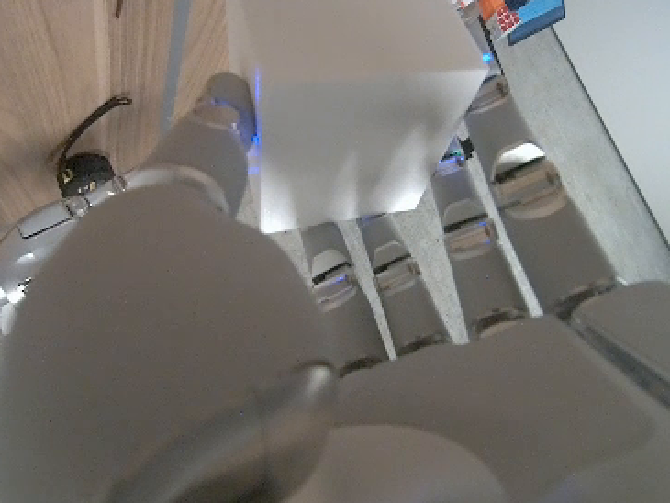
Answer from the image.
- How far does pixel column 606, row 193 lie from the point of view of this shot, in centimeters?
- 192.2 centimeters
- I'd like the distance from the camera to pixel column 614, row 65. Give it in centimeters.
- 192.4 centimeters
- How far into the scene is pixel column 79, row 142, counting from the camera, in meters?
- 0.510 meters
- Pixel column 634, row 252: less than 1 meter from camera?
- nope
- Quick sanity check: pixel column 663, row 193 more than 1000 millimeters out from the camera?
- yep
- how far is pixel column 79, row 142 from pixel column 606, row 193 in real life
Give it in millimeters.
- 2143 millimeters
